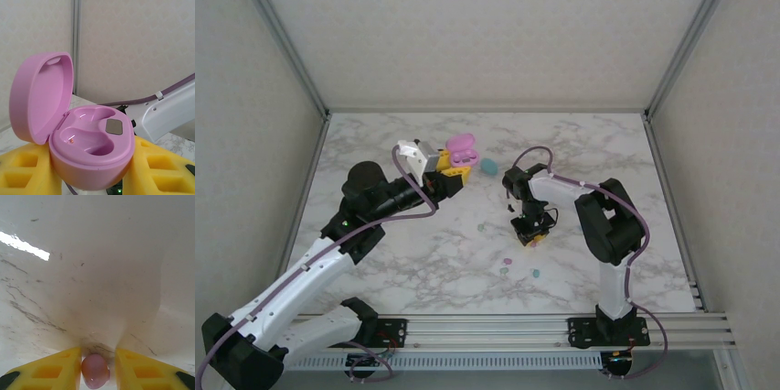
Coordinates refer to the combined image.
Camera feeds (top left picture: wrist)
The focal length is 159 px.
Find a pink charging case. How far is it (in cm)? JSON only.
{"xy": [91, 142], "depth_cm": 7.6}
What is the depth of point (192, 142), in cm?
63.9
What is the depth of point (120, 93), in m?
0.828
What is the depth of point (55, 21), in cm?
70.4
